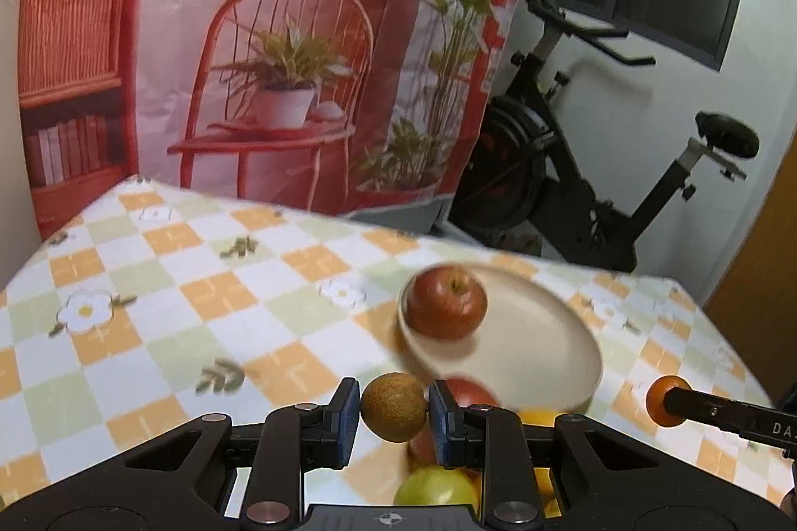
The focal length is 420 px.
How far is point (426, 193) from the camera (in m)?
1.304
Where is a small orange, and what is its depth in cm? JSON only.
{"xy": [663, 385], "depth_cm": 23.9}
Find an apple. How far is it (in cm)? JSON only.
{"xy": [445, 306], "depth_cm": 32.8}
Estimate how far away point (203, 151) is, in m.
0.738
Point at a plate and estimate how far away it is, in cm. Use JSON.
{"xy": [532, 352], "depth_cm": 37.7}
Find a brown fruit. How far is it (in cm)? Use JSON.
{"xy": [392, 405], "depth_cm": 15.0}
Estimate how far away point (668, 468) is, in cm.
6.3
